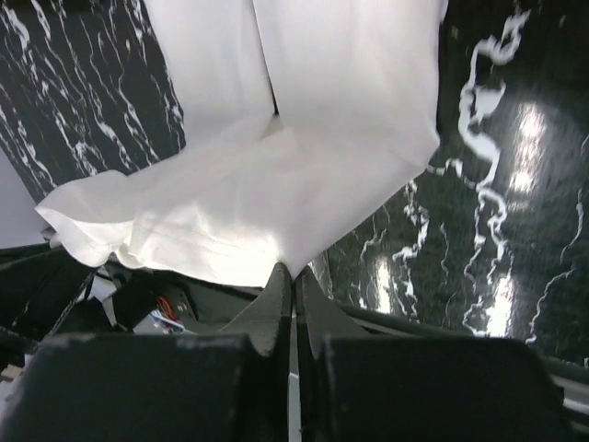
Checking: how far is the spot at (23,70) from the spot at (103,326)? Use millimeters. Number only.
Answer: 336
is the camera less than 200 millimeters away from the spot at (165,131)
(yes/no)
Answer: No.
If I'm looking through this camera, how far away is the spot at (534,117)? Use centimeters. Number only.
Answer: 20.1
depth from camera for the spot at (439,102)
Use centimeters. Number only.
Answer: 22.2
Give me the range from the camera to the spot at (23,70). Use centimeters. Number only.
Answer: 43.4
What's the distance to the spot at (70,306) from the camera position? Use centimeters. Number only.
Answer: 25.7
